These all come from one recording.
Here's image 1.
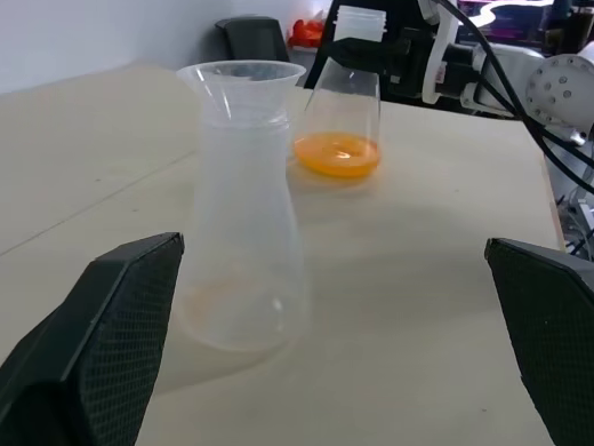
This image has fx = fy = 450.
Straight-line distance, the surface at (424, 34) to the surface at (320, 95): 107 mm.
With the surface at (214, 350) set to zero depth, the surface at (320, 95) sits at 176 mm.
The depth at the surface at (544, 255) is 83 mm.
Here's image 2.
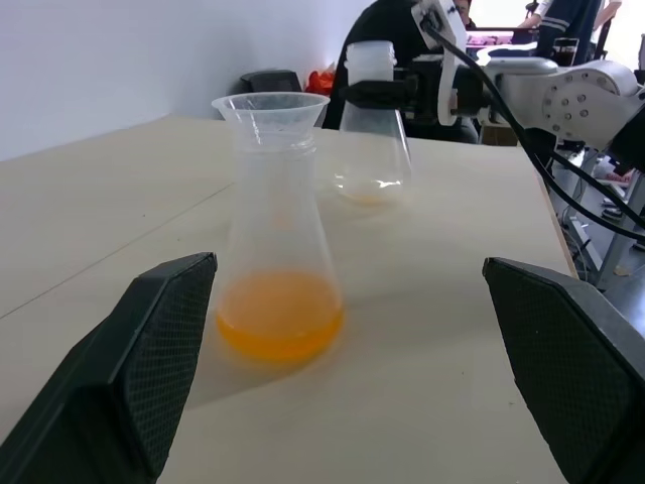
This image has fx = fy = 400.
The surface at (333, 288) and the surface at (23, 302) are 239 mm apart.
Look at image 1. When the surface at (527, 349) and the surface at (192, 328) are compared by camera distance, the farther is the surface at (192, 328).
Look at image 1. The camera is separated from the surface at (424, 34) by 353 mm.
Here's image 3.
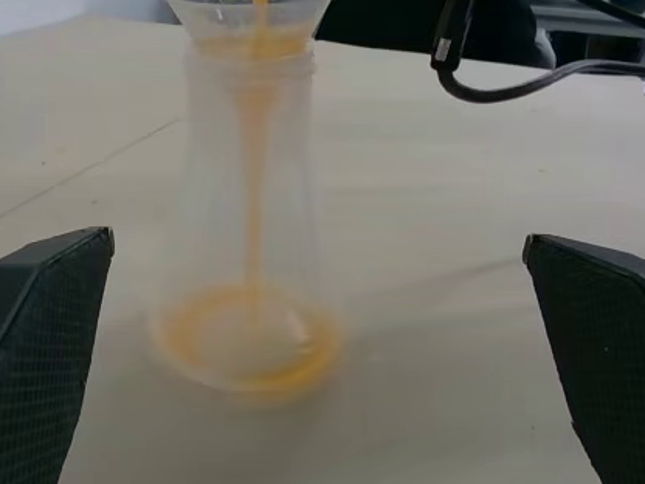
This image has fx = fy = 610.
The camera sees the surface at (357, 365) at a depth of 252 mm.
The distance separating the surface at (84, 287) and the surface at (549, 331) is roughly 72 mm.
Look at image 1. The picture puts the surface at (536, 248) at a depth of 90 mm.
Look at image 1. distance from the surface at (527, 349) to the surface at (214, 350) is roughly 185 mm
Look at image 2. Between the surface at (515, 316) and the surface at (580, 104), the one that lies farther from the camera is the surface at (580, 104).
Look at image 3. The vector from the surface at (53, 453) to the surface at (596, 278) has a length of 74 mm.
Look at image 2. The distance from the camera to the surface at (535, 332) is 77 mm.
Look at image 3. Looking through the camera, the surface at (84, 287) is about 86 mm away.
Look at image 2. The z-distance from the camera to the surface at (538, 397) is 74 mm.
